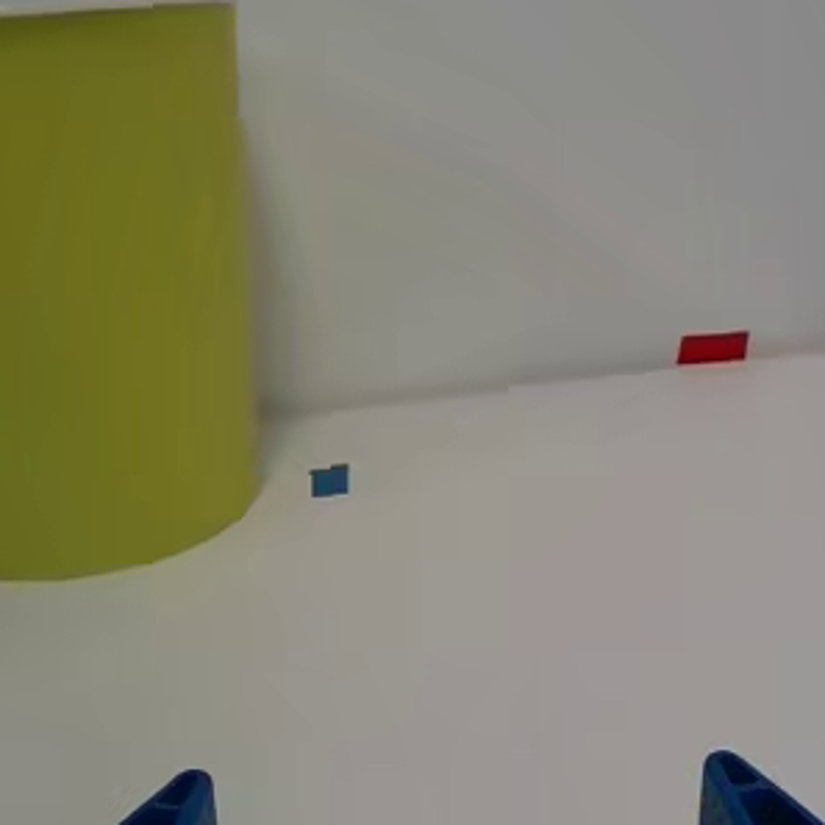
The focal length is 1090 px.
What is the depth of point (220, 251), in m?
0.468
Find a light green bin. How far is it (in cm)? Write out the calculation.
Location: (54, 281)
Endpoints: (10, 16), (51, 578)
Apparent size = √((51 − 10)² + (578 − 16)²) = 563 px
True size ≈ 22.9 cm
Depth = focal length × true size / apparent size = 1090 × 22.9 / 563 = 44.3 cm
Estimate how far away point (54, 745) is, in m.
0.369
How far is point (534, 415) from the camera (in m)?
0.619
